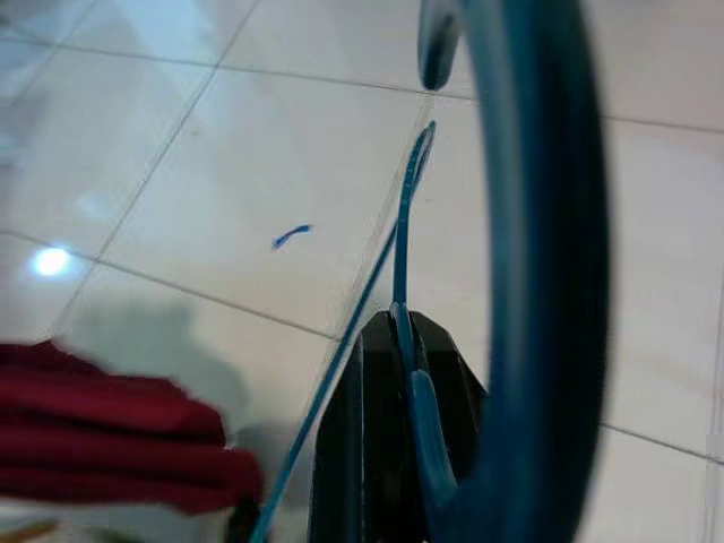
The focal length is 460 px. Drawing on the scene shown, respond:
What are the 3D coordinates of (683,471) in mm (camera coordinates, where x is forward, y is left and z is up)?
(705, -495, -312)

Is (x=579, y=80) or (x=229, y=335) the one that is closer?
(x=579, y=80)

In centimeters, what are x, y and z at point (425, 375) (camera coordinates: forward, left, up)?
(8.0, -1.1, -1.9)

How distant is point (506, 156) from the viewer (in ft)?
0.246

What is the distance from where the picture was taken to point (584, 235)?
0.235ft

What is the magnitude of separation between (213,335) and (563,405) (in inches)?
35.76

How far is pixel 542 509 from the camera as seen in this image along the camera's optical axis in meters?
0.065

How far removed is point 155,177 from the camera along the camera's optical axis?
1.116 meters

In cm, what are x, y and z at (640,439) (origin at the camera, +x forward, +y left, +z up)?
(72.8, -44.5, -27.4)

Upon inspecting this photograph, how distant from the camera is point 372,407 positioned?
0.241ft

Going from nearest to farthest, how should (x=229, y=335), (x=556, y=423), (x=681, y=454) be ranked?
(x=556, y=423) < (x=681, y=454) < (x=229, y=335)

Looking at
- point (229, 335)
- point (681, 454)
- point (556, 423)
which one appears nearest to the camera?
point (556, 423)

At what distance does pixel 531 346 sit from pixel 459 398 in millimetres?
15

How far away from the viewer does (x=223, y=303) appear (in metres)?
0.936

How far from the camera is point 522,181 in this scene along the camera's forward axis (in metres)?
0.073

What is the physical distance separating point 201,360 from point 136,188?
48.8 cm

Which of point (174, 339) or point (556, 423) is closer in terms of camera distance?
point (556, 423)

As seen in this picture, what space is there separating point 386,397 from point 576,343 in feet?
0.100

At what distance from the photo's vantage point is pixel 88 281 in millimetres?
1024

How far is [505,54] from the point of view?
0.243 feet

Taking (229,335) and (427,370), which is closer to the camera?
(427,370)
